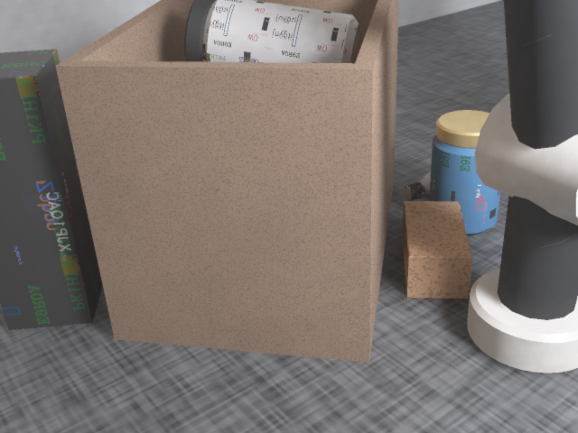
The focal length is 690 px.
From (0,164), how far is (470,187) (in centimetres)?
39.2

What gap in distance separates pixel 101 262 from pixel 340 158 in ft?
0.653

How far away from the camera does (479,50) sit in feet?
3.902

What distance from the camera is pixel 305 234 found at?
464 mm

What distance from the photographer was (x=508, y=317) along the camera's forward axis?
48.9cm

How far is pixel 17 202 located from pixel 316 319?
234 millimetres

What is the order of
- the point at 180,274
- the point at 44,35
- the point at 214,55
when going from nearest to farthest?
the point at 180,274
the point at 214,55
the point at 44,35

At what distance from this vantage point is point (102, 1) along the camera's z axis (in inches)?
38.49

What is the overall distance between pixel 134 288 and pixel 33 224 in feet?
0.292

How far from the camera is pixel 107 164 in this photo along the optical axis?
46.7 centimetres

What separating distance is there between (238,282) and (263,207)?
2.62 inches

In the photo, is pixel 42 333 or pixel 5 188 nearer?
pixel 5 188

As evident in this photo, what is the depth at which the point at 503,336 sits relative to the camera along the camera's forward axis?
0.484m

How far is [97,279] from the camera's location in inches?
23.29

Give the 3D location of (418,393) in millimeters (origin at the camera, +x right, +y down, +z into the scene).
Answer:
(89, 122, 477)

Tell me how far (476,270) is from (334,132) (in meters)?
0.247

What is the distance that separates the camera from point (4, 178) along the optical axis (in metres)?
0.497

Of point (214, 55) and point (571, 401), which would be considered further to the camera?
point (214, 55)

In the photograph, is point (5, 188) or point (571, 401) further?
point (5, 188)

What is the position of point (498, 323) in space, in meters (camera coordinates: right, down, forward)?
(0.147, 0.075, 0.487)

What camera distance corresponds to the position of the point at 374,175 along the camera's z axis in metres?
0.458

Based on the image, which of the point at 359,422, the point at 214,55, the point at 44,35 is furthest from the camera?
the point at 44,35

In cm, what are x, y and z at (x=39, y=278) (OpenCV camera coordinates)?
(-19.5, 4.8, 54.0)
